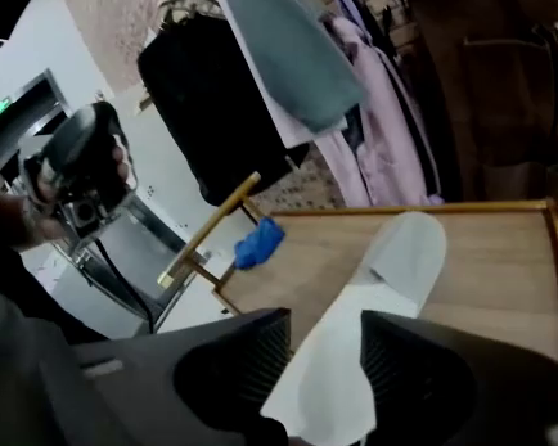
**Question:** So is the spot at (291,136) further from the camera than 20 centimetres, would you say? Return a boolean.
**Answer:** True

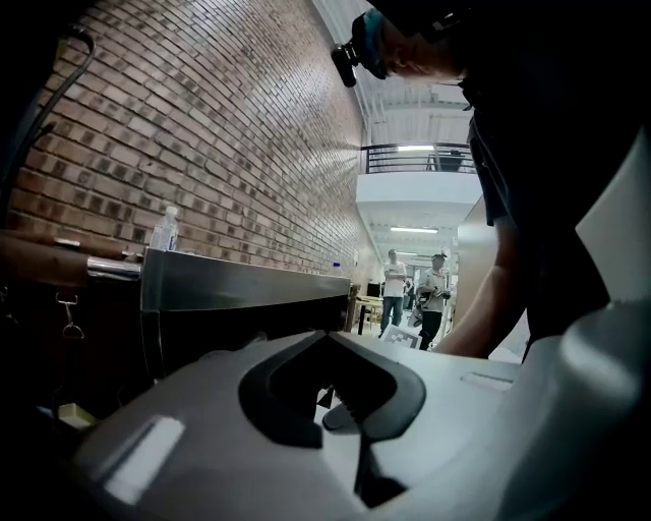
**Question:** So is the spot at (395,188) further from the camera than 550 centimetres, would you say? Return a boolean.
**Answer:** False

